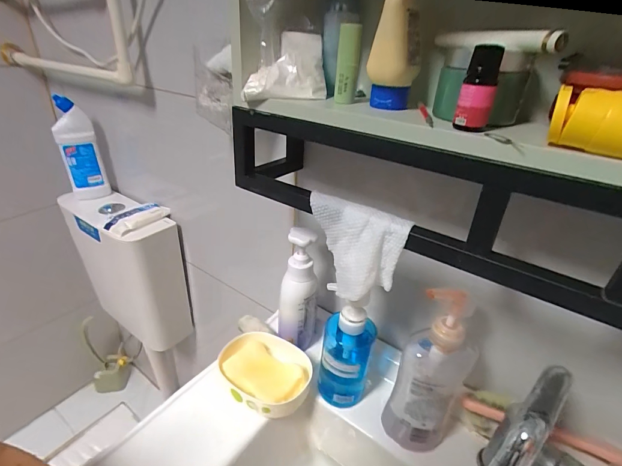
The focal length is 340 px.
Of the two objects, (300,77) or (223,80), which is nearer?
(300,77)

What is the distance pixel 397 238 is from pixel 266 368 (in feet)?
1.016

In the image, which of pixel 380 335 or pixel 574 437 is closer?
pixel 574 437

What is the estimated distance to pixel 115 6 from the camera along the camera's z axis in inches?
21.06

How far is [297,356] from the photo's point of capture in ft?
1.755

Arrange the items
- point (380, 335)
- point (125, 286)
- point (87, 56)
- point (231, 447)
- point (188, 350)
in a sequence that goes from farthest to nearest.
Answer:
point (188, 350) > point (125, 286) > point (87, 56) > point (380, 335) > point (231, 447)

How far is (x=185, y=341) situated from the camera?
44.37 inches

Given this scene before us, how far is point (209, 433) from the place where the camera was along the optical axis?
44.4 centimetres

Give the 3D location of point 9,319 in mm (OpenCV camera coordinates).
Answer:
(-1066, 307, 1215)

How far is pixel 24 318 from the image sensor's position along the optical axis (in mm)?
1226

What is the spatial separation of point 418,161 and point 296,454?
0.463 meters

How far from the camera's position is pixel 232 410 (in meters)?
0.462

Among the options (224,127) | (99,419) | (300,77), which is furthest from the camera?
(99,419)

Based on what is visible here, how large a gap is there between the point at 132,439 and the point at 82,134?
0.705 m

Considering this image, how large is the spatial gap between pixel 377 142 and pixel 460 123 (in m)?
0.069

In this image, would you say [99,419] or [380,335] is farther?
[99,419]

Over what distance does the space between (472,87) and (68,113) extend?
0.894 m

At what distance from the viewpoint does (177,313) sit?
91.1 centimetres

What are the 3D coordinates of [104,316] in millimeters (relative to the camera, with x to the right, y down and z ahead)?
(-778, 314, 1294)

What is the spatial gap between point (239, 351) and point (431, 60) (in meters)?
0.464

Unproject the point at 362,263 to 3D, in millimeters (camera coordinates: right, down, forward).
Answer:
(53, 31, 347)

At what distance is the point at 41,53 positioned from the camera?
81.9 cm

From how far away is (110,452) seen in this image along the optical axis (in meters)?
0.414
